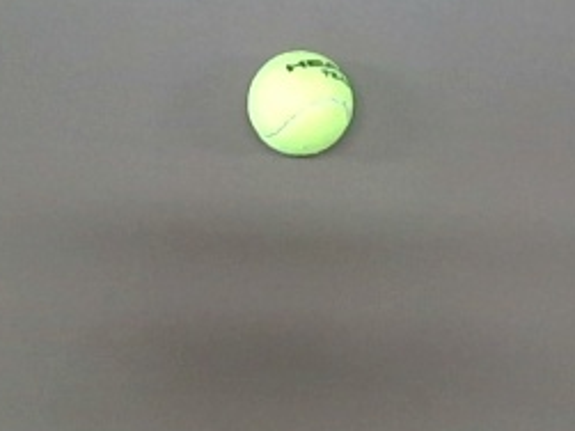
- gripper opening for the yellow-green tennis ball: 65 millimetres.
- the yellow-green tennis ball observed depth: 538 millimetres.
